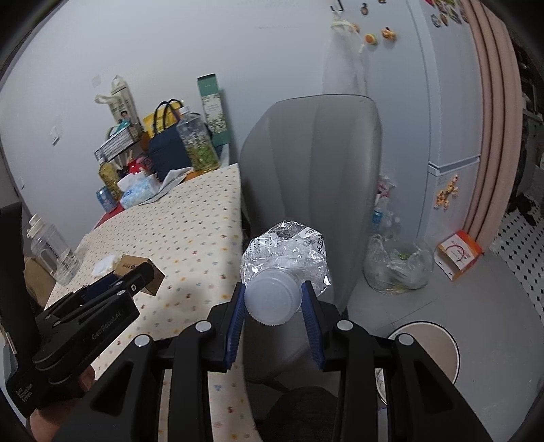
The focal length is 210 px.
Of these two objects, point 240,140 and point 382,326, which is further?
point 240,140

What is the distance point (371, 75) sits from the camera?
685 millimetres

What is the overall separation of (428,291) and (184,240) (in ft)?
3.57

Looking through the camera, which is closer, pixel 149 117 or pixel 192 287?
pixel 192 287

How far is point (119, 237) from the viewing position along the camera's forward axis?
471 millimetres

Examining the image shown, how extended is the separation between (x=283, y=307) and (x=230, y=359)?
52 millimetres

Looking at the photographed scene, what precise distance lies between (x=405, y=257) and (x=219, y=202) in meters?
0.81

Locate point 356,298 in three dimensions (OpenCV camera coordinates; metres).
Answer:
(0.416, 0.320, 0.939)

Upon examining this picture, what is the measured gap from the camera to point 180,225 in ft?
1.35

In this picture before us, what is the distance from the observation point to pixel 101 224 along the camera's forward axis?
60.6cm

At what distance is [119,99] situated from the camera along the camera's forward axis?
62.7 centimetres

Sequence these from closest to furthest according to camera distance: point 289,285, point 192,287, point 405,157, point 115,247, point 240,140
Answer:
point 289,285 < point 192,287 < point 115,247 < point 405,157 < point 240,140

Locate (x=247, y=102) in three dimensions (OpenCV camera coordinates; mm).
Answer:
(-120, -633, 869)

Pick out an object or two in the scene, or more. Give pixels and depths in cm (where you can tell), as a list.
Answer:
- grey chair (313, 163): 51.7 cm
- orange-and-white carton (459, 255)
- white fridge (442, 102)
- crushed clear plastic bottle (286, 258)
- clear plastic bag (398, 265)

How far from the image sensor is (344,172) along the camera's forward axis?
15.89 inches

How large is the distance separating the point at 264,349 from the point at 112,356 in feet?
1.18

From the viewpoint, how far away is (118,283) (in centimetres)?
12.4

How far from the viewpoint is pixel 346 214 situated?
1.324ft
